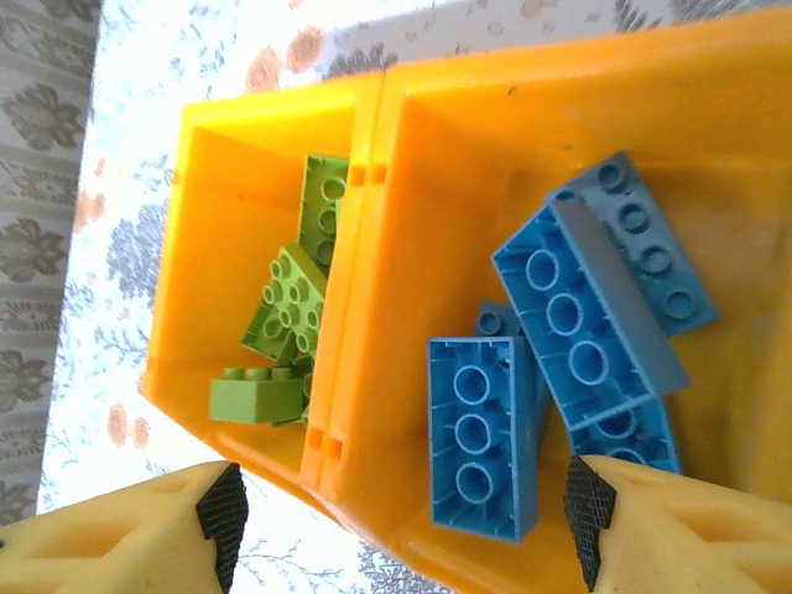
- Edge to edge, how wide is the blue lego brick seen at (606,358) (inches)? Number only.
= 1.4
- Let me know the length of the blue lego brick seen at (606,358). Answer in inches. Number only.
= 2.6
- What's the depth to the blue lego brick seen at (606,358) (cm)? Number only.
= 13.7
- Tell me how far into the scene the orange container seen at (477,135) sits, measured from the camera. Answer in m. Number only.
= 0.169
